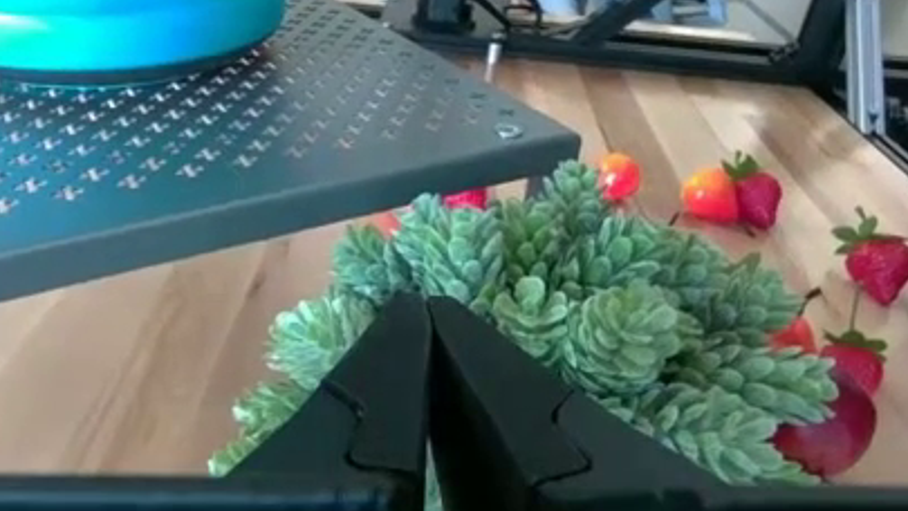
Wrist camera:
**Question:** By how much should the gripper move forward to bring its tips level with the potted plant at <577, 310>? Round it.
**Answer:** Looks like 5 centimetres.

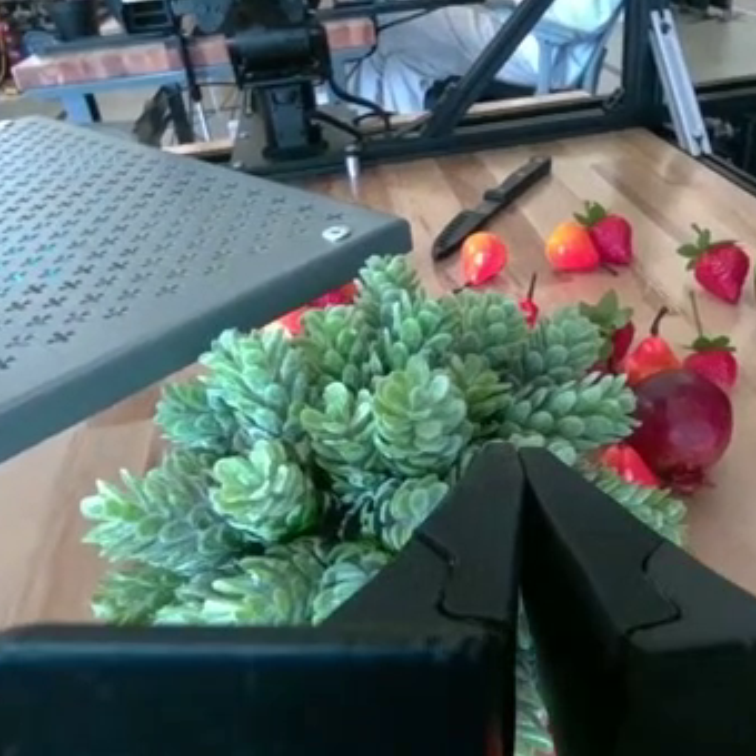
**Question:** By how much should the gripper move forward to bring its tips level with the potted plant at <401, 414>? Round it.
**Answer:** Looks like 4 centimetres.

